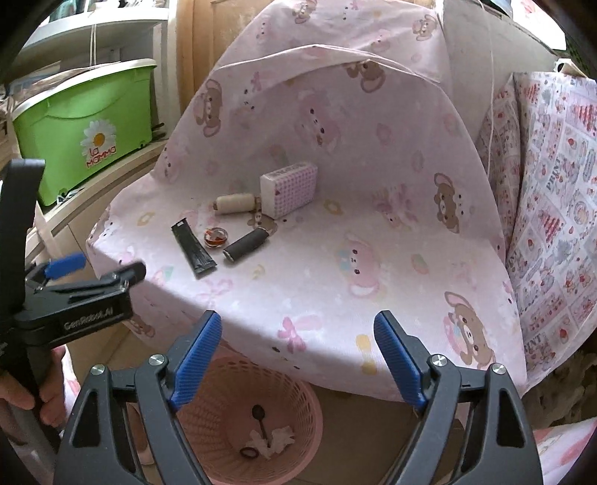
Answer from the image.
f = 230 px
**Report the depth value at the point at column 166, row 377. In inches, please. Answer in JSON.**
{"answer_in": 2.5}

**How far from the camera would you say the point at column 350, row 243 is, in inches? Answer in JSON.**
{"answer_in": 9.6}

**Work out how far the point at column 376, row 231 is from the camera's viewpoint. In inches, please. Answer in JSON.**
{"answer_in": 10.4}

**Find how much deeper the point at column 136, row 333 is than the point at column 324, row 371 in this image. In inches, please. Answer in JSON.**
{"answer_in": 7.7}

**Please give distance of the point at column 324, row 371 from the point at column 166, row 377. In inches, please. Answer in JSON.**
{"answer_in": 5.1}

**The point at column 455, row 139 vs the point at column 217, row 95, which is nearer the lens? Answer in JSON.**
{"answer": "point at column 455, row 139"}

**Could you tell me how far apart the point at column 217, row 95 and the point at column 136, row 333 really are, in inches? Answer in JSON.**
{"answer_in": 18.4}

